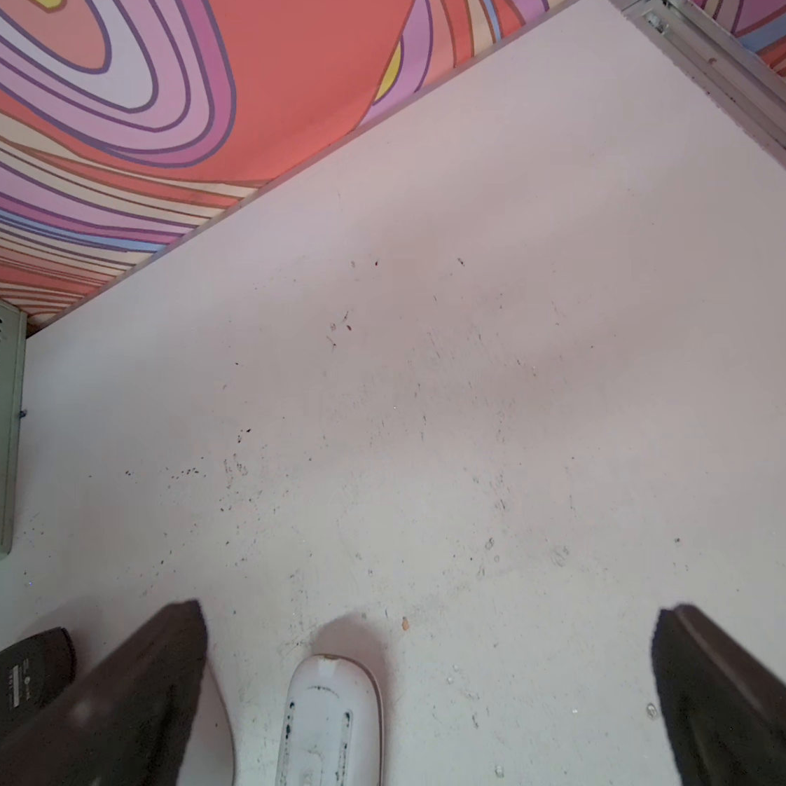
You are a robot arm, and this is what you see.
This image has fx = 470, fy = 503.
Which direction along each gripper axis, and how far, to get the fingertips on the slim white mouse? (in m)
left: 0.053 m, down: 0.164 m, forward: 0.074 m
